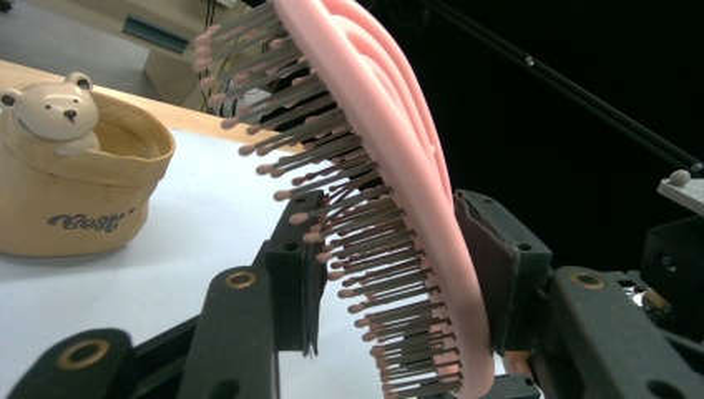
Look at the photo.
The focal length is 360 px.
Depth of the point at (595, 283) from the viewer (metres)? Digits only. 0.069
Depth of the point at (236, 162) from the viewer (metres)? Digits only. 0.417
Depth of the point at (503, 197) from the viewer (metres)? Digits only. 1.103
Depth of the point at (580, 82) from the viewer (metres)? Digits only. 0.963
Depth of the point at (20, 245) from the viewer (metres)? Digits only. 0.185
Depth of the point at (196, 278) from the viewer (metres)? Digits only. 0.253
